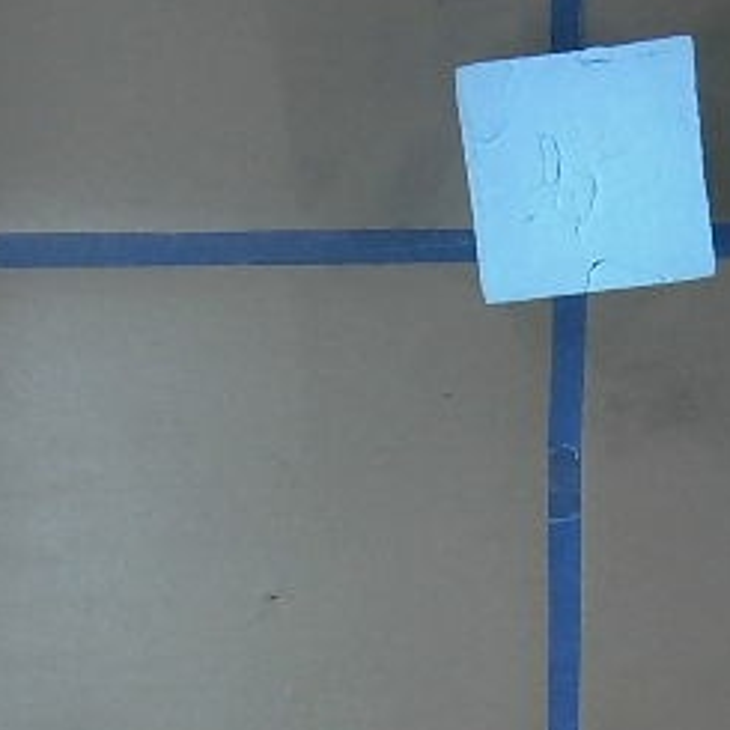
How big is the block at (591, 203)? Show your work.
True span ~ 5.8 cm
Edge pixels: (572, 53), (603, 290)
Apparent span = sqrt((603 - 572)**2 + (290 - 53)**2) = 239 px
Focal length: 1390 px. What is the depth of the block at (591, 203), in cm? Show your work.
Distance from the camera = focal length * true span / apparent span = 1390 * 5.8 / 239 = 33.7 cm
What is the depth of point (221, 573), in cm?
44.0
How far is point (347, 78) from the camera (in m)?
0.400
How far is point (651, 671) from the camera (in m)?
0.446
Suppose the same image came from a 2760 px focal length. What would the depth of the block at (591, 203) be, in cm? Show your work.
Distance from the camera = focal length * true span / apparent span = 2760 * 5.8 / 239 = 67.0 cm
